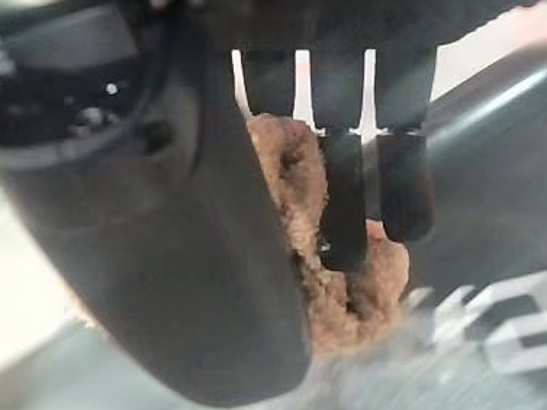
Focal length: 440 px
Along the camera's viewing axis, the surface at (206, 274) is 3 inches out.
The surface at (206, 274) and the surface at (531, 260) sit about 5 inches from each other.
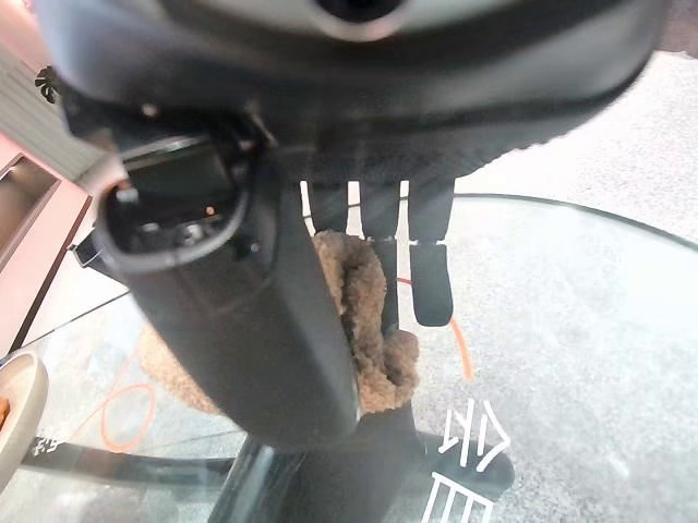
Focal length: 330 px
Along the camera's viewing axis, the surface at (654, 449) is 4 inches out.
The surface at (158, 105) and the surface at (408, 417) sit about 6 inches from each other.
